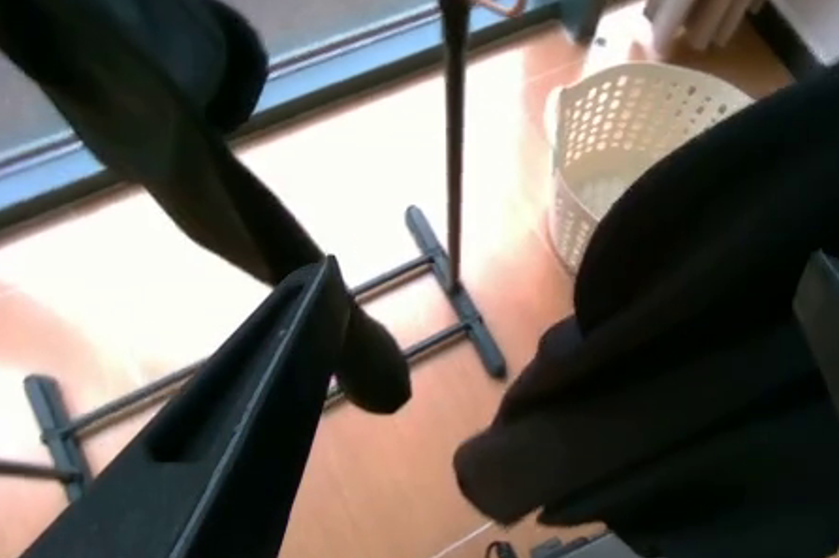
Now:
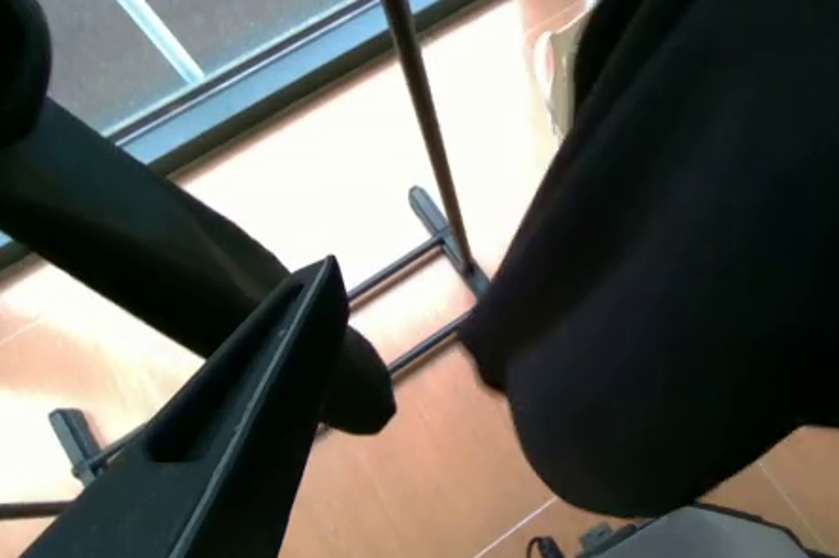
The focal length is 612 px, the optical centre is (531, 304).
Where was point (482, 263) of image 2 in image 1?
[469, 287]
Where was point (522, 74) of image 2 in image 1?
[522, 116]
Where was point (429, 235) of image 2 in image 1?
[420, 253]
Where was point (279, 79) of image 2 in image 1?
[295, 89]
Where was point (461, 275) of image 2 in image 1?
[446, 294]
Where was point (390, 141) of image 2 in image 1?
[393, 161]
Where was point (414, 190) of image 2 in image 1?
[412, 209]
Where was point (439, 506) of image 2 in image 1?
[400, 508]
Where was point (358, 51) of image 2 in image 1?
[373, 74]
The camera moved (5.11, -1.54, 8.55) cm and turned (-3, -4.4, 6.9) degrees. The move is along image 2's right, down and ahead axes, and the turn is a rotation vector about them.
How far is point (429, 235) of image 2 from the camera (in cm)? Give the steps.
Match in image 1: (420, 253)
Lens distortion: small
Corrected for the turn = (420, 253) rotated by (3, 4.4, -6.9) degrees = (460, 232)
Disparity in x = 460 - 429 = 31 px
Pixels from centre = 460 - 531 = -71 px
Depth = (focal length * move right - pixels from centre * move ahead) / disparity = (612 * 5.11 - (-71) * 8.55) / 31 = (3127.32 - (-607.05)) / 31 = 3734.37 / 31 = 120.5 cm
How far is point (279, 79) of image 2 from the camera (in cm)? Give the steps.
Match in image 1: (295, 89)
Lens distortion: small
Corrected for the turn = (295, 89) rotated by (3, 4.4, -6.9) degrees = (318, 86)
Disparity in x = 318 - 279 = 39 px
Pixels from centre = 318 - 531 = -213 px
Depth = (focal length * move right - pixels from centre * move ahead) / disparity = (612 * 5.11 - (-213) * 8.55) / 39 = (3127.32 - (-1821.15)) / 39 = 4948.47 / 39 = 126.9 cm
